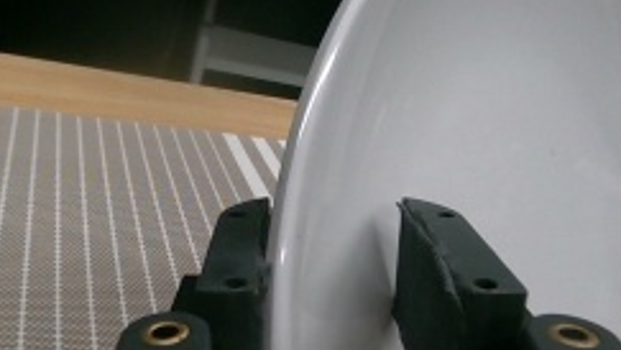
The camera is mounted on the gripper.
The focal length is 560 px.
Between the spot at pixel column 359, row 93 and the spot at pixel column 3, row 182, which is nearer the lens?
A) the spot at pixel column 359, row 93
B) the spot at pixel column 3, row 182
A
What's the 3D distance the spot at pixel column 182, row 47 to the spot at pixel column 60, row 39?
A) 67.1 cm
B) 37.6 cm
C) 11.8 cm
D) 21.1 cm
B
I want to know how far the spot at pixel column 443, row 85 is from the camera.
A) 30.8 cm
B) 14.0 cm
B
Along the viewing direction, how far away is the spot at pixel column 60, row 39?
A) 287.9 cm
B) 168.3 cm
B
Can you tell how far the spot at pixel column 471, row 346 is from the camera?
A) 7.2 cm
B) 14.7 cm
A
